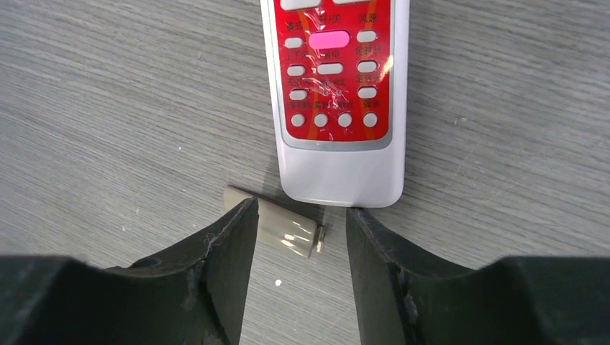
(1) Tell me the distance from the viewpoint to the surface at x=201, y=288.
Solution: 3.2 inches.
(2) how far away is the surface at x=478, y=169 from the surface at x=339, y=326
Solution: 4.7 inches.
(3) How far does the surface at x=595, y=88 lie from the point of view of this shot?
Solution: 4.2 inches.
